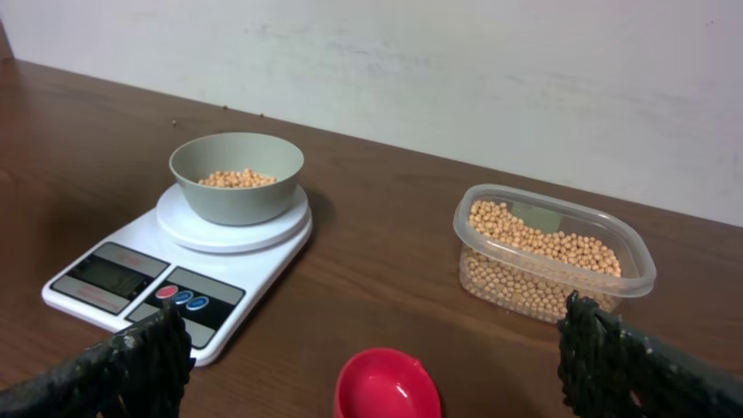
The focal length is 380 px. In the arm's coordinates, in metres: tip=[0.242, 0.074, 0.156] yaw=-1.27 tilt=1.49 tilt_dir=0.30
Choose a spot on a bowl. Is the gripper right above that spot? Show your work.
Bowl: pixel (233, 151)
Where the gripper would land: below the image
Gap right in the image ≈ -0.137 m
Gap up in the image ≈ 0.305 m
Image right, in the arm's axes = (cos(yaw), sin(yaw)) = (cos(-1.27), sin(-1.27)) = (0.296, -0.955)
Image up, in the arm's axes = (-sin(yaw), cos(yaw)) = (0.955, 0.296)
Move = gap right * image right + gap up * image up = -0.137 * (0.296, -0.955) + 0.305 * (0.955, 0.296) = (0.251, 0.221) m
Target = tip + move = (0.242, 0.074) + (0.251, 0.221) = (0.493, 0.295) m
Length of the move = sqrt(0.251^2 + 0.221^2) = 0.334 m
Lined up (within 0.02 m)? 0.334 >= 0.02, so no
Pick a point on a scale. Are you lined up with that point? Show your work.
Scale: pixel (194, 261)
Where the gripper would land: below the image
Gap right in the image ≈ -0.134 m
Gap up in the image ≈ 0.183 m
Image right, in the arm's axes = (cos(yaw), sin(yaw)) = (cos(-1.27), sin(-1.27)) = (0.296, -0.955)
Image up, in the arm's axes = (-sin(yaw), cos(yaw)) = (0.955, 0.296)
Move = gap right * image right + gap up * image up = -0.134 * (0.296, -0.955) + 0.183 * (0.955, 0.296) = (0.135, 0.182) m
Target = tip + move = (0.242, 0.074) + (0.135, 0.182) = (0.377, 0.256) m
Length of the move = sqrt(0.135^2 + 0.182^2) = 0.227 m
Lined up (within 0.02 m)? 0.227 >= 0.02, so no
